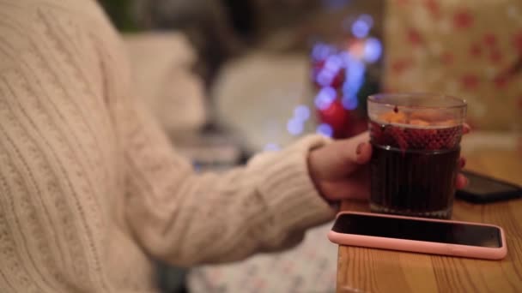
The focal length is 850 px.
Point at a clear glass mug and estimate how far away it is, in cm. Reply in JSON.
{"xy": [415, 152], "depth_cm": 71.2}
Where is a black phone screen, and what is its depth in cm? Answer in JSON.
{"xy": [418, 230], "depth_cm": 67.8}
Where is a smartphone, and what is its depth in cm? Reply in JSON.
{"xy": [419, 236], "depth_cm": 66.8}
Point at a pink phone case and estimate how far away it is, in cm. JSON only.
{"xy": [421, 244], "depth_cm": 65.3}
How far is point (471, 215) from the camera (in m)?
0.75
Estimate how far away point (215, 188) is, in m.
0.89
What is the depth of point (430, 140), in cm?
70.9
